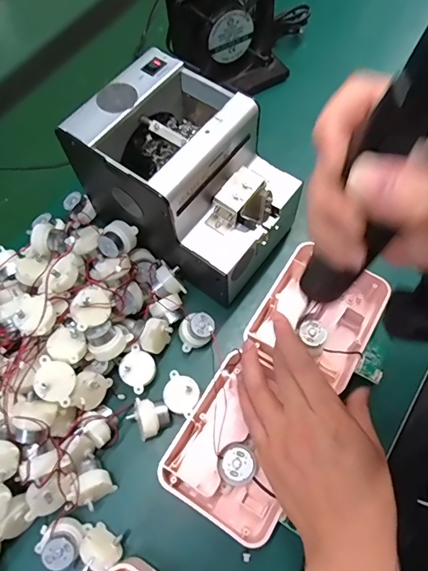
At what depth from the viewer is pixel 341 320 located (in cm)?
42.1

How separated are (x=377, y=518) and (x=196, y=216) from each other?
0.270 m

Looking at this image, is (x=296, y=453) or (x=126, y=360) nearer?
(x=296, y=453)

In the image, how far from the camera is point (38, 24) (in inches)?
40.04

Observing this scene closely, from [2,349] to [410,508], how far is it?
458 millimetres

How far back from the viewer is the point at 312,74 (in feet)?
2.056

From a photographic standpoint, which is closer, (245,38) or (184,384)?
(184,384)

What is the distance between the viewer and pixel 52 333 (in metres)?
0.382

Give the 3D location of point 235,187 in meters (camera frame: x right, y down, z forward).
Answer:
(0.019, -0.087, 0.375)

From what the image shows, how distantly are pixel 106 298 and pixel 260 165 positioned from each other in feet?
0.635

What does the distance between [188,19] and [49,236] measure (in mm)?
280

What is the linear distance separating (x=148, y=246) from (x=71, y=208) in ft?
0.325

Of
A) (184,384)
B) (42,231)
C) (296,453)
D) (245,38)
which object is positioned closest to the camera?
(296,453)

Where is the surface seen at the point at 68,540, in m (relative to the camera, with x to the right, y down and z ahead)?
(-0.113, 0.198, 0.340)

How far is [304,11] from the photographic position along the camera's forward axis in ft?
1.875

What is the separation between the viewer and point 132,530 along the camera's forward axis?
0.370 metres

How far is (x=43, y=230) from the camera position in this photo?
0.426 metres

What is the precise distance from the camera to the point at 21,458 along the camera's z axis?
341mm

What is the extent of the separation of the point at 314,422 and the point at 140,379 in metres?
0.166

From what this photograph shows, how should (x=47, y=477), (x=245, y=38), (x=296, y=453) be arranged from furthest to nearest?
(x=245, y=38) > (x=47, y=477) > (x=296, y=453)

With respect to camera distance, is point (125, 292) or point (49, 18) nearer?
point (125, 292)

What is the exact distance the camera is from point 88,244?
0.418m

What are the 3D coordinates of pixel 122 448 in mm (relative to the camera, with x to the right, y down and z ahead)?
(-82, 146, 389)
